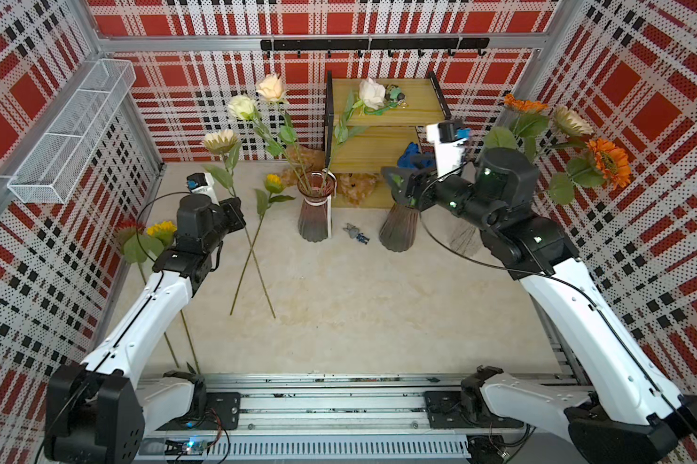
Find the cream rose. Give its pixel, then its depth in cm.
(272, 87), 78.3 cm
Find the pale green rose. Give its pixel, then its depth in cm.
(241, 106), 80.0 cm
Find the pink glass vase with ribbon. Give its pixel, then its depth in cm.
(317, 188), 93.9 cm
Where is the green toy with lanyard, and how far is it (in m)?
(394, 96), 0.902 m
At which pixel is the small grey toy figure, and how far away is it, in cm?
(353, 230), 102.8 cm
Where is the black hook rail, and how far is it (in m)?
(268, 44), 0.901 m
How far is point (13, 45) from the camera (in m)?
0.67
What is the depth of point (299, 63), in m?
0.99
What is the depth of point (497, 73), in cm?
101.2
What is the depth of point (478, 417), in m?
0.67
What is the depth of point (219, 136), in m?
0.81
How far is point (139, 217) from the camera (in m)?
1.15
